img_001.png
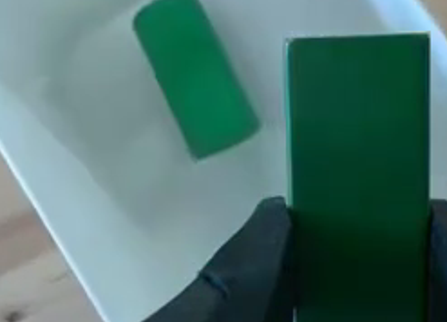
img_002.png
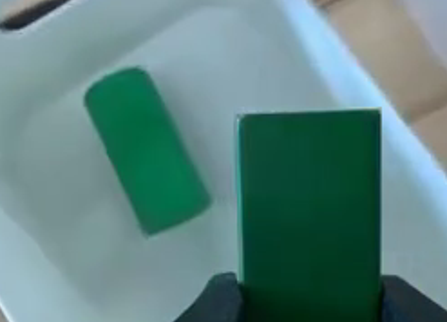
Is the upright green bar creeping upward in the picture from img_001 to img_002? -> no
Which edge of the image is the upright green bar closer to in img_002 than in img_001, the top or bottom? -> bottom
